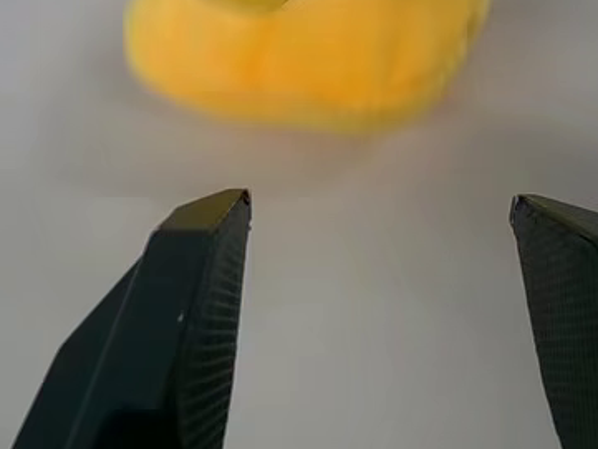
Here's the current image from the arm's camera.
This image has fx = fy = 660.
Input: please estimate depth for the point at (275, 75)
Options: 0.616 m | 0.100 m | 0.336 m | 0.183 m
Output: 0.183 m
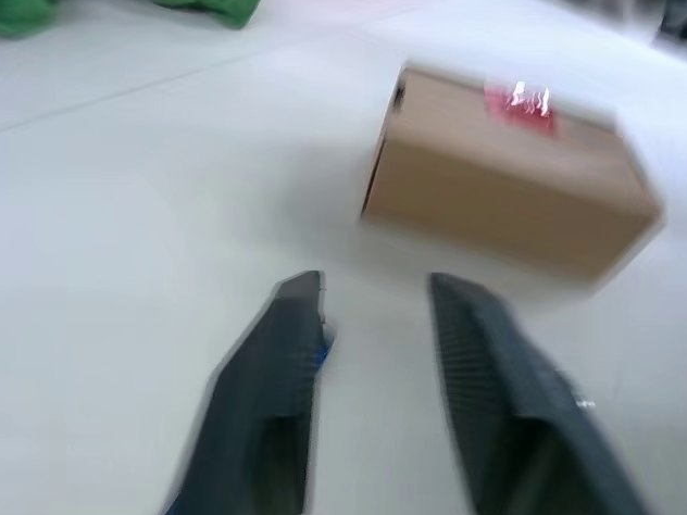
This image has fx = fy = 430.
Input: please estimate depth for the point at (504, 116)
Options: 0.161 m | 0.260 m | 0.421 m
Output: 0.260 m
